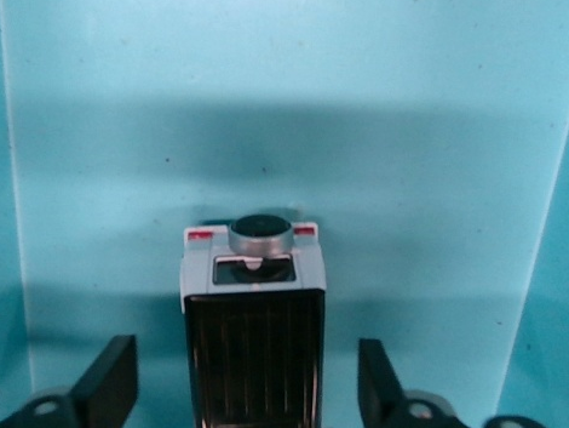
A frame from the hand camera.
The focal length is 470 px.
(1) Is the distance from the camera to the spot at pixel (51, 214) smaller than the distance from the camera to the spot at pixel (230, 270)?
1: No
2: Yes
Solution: 1
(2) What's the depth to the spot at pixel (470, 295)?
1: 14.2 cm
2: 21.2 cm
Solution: 2
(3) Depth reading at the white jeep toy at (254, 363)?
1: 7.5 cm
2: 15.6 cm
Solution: 2
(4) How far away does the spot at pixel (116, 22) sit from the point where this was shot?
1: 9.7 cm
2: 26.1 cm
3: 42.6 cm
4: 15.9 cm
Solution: 4
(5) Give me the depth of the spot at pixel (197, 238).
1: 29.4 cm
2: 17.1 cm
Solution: 2
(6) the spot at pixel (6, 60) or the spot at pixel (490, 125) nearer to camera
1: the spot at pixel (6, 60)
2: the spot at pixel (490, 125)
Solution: 1
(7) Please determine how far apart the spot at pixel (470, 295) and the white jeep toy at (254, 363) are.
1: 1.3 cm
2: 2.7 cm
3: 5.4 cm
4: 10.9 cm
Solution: 4
